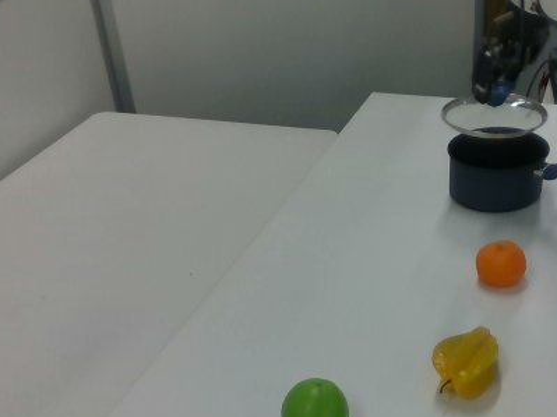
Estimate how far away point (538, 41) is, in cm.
125.6
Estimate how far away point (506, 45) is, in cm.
126.5
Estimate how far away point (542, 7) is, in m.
1.086
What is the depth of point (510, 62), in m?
1.292
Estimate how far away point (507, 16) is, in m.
1.239
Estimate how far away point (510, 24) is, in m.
1.240
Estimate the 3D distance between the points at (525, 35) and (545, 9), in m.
0.162
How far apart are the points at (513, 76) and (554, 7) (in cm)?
30.3
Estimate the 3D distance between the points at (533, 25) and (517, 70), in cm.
13.4
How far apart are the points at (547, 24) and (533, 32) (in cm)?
2.3
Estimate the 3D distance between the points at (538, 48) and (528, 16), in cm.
11.7
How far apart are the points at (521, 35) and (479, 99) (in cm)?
13.1
